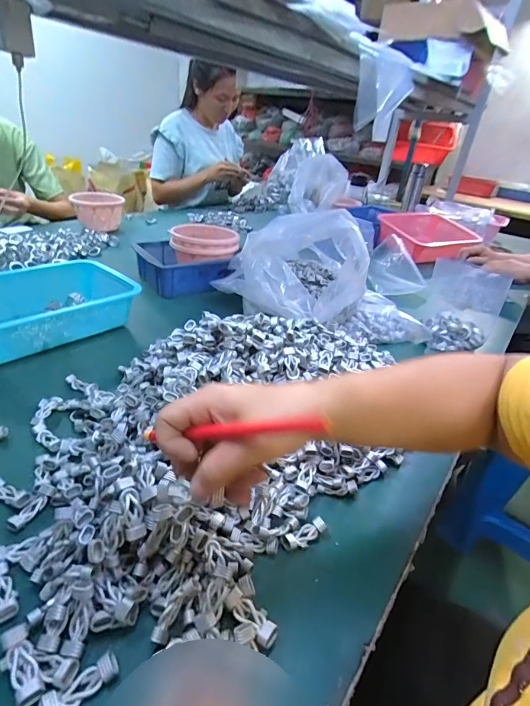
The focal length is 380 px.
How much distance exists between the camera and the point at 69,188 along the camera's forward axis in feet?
7.368

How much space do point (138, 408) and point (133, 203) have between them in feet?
8.153

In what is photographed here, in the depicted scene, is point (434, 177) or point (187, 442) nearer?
point (187, 442)

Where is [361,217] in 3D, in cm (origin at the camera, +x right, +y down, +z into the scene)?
(30.2, -42.3, 117.8)

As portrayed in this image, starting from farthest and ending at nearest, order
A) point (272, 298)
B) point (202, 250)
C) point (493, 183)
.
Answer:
point (493, 183) → point (202, 250) → point (272, 298)

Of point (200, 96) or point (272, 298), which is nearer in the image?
point (272, 298)

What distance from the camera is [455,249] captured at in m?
1.032

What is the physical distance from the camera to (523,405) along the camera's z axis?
27.1 cm

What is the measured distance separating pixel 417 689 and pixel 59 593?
406 millimetres

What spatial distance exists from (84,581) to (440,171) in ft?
7.902

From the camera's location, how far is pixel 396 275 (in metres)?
0.923

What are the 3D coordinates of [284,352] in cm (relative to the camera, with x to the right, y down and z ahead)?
(2.2, 0.0, 43.0)

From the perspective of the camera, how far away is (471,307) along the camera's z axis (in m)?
0.868

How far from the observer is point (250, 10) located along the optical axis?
0.501m

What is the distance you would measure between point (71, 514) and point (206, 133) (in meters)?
1.496

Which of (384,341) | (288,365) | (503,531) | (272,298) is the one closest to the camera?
(288,365)

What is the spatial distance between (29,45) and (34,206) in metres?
0.722

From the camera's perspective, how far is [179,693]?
0.799ft

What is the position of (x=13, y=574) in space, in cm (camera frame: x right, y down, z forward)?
(-19.8, 17.5, 29.8)

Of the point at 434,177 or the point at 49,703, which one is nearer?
the point at 49,703

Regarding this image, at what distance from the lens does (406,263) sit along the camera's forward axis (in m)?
0.959

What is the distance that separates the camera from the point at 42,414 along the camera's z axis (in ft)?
1.455

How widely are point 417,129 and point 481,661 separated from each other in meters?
1.971
